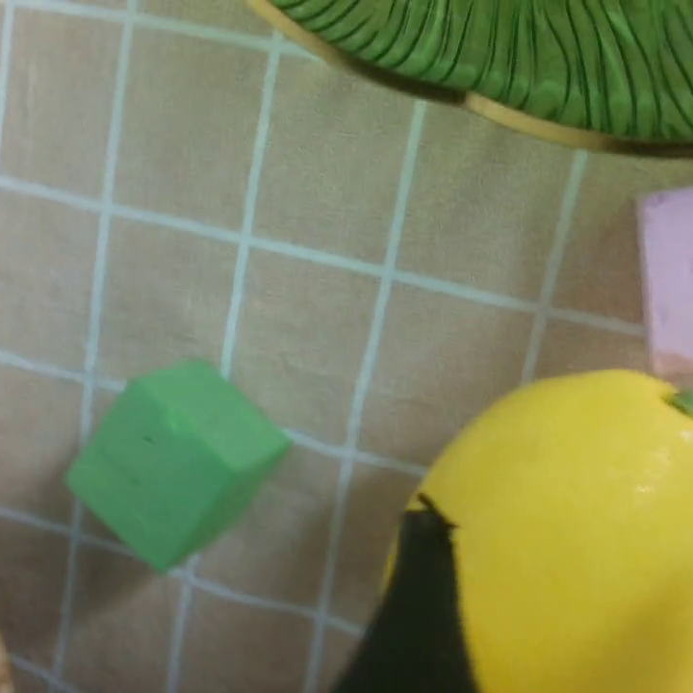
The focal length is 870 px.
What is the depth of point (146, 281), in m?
0.238
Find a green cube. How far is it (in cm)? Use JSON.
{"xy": [173, 463], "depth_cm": 20.5}
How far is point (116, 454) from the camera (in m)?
0.209
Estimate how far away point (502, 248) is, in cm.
20.7
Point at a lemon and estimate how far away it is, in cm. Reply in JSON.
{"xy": [607, 520], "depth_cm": 15.3}
